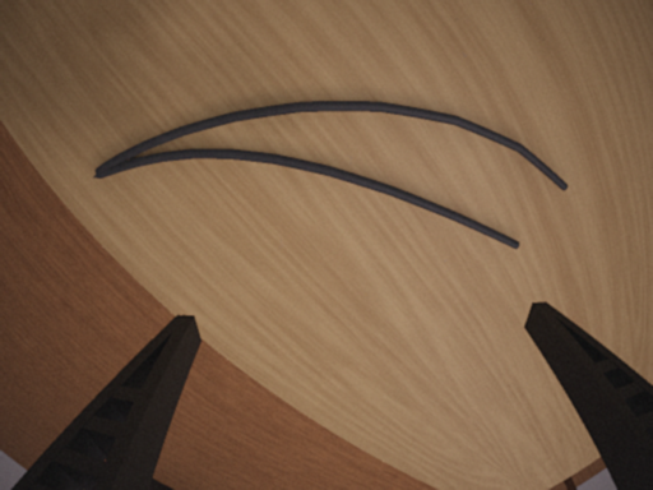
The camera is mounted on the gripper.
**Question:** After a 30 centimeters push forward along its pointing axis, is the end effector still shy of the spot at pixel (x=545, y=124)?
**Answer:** No

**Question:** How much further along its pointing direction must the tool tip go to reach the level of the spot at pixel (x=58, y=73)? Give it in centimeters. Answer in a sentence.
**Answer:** Counting only the direction the gripper points, the spot at pixel (x=58, y=73) is ahead of the jaw tips by 14.2 centimeters.

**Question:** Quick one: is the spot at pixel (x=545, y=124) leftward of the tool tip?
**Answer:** No

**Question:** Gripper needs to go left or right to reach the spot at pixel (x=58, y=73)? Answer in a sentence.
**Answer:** To line up with the spot at pixel (x=58, y=73), the gripper must shift left.

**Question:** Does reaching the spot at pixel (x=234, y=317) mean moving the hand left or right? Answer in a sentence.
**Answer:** To center on the spot at pixel (x=234, y=317), the arm must translate left.

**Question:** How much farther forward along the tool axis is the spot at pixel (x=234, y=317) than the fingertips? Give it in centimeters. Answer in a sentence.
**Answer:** The fingertips would come level with the spot at pixel (x=234, y=317) after a forward move of 14.6 centimeters.

